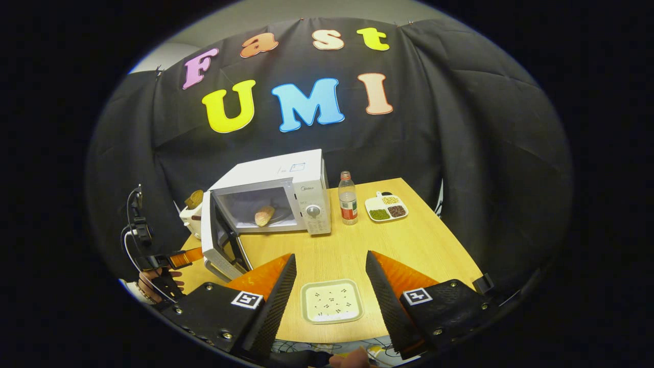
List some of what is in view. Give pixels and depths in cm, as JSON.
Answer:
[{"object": "bread roll", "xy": [264, 215], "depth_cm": 57.4}, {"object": "empty square plate", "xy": [331, 300], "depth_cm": 31.9}, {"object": "bottle", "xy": [348, 205], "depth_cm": 53.4}, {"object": "wooden table", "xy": [419, 240], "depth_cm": 43.8}, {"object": "white microwave", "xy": [286, 179], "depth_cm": 46.7}]

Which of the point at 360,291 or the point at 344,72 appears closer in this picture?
the point at 360,291

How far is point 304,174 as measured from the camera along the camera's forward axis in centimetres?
47.0

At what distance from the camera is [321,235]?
554 millimetres

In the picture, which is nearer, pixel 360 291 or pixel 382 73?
pixel 360 291

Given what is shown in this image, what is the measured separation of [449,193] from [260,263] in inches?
36.52

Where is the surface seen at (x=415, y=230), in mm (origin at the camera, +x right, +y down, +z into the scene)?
(292, 163, 481)

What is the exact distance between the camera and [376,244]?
475 millimetres

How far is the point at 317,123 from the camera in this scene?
2.397 ft

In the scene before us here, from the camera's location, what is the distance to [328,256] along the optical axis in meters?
0.46

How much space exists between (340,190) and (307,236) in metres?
0.22

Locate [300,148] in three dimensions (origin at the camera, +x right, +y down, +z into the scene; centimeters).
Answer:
(-13.9, -21.5, 77.3)

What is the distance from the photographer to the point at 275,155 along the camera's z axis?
77.1 centimetres

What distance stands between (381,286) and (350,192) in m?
0.43

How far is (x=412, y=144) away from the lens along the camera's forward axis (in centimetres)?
78.9

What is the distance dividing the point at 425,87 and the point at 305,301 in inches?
46.71

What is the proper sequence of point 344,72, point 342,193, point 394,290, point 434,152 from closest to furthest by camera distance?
point 394,290
point 342,193
point 344,72
point 434,152

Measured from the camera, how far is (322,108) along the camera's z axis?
2.295ft
